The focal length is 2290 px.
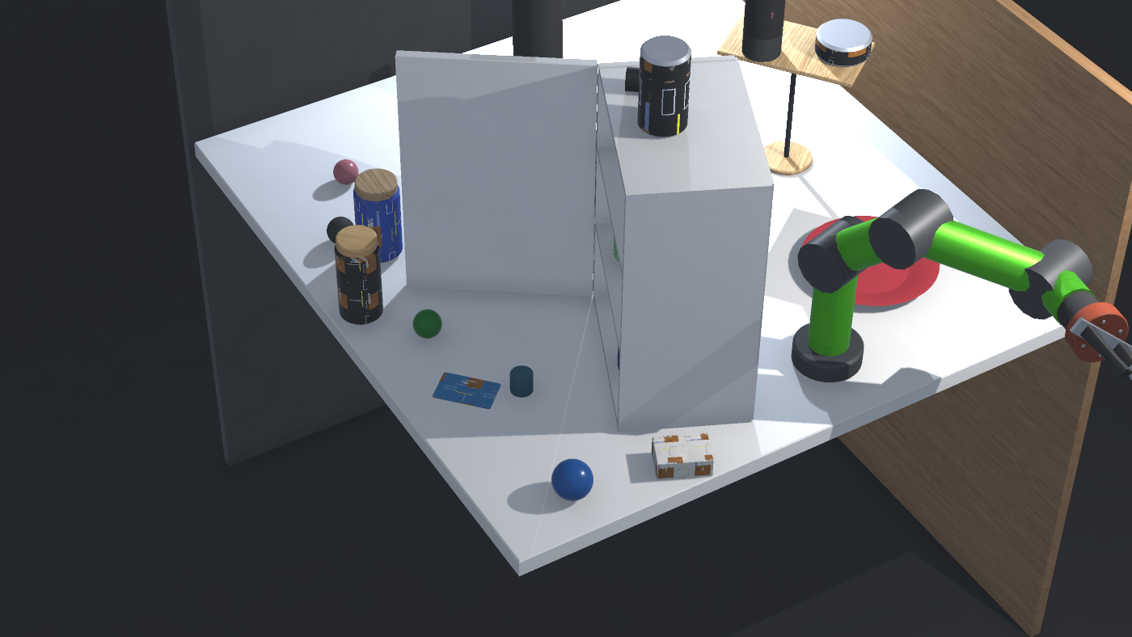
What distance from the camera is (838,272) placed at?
3.116m

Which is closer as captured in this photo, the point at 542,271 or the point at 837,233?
the point at 837,233

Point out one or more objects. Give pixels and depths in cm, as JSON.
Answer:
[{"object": "can", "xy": [664, 86], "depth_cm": 293.1}, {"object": "box", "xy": [682, 456], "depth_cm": 310.6}]

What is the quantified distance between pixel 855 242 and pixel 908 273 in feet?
1.216

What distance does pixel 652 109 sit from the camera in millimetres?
2960

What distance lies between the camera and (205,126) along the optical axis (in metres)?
3.658

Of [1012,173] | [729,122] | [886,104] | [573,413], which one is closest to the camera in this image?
[729,122]

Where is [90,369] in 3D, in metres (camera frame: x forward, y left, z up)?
(4.339, 0.902, -0.097)

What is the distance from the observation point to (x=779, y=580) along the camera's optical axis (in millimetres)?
3959

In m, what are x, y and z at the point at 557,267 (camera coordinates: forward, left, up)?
(3.358, 0.012, 0.074)

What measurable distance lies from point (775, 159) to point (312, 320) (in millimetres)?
917

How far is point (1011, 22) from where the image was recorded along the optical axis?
3.326 metres

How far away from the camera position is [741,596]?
3.931 meters

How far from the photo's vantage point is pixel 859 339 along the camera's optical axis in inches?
129.10

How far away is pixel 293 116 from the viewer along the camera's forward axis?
3.719 m

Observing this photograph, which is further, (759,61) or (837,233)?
(759,61)

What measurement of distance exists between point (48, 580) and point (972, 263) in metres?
1.778

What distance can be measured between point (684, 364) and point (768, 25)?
23.88 inches
